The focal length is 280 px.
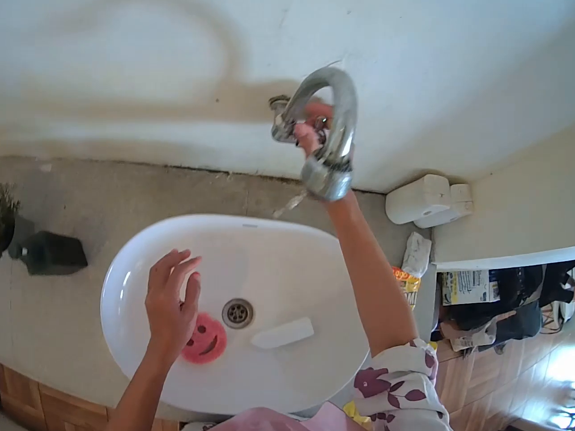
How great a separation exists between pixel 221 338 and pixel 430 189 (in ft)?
1.648

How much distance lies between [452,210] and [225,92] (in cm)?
50.2

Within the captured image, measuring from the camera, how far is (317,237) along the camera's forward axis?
0.488 metres

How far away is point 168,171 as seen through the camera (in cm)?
57.0

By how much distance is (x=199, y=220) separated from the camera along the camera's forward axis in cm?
45.2

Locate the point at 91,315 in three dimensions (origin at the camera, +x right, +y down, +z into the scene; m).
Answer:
(-0.403, 0.214, 0.444)

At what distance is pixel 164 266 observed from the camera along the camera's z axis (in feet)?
1.128

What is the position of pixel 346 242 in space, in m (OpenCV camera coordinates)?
(0.080, 0.037, 0.366)

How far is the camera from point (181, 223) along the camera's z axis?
43.9 cm

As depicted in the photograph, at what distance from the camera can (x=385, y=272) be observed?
0.331m

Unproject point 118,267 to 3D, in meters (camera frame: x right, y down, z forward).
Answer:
(-0.271, 0.086, 0.381)

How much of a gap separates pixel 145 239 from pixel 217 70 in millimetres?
291

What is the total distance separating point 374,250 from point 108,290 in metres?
0.409

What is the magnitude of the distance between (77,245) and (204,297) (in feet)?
1.035

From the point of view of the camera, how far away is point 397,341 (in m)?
0.322

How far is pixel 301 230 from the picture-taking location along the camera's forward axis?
48.6 cm

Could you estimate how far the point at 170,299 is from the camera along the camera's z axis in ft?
1.047

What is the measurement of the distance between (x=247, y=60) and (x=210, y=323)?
0.430m
